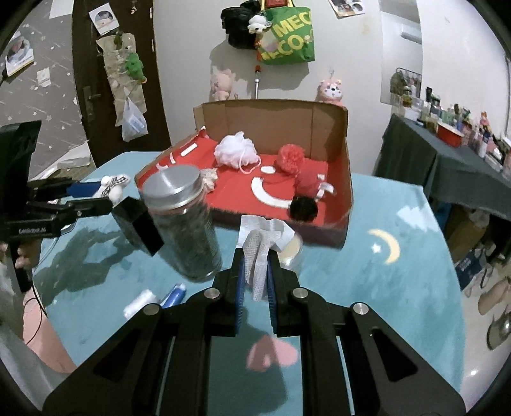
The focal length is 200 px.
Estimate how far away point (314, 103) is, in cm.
36.6
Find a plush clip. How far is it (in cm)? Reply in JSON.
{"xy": [111, 187], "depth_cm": 16.9}
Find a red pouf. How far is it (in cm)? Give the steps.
Pixel: (290, 156)
Edge pixels: (278, 152), (302, 164)
Size in pixels = √((302 − 278)² + (164 − 152)²) = 27 px
Physical size ≈ 5.4 cm
Depth = focal length × physical size / size in pixels = 200 × 5.4 / 27 = 40.0 cm
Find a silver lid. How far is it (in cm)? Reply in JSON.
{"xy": [173, 185], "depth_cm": 15.2}
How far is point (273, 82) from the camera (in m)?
1.14
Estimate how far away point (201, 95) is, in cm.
137.0
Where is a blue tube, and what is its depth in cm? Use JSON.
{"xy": [174, 294], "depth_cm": 18.4}
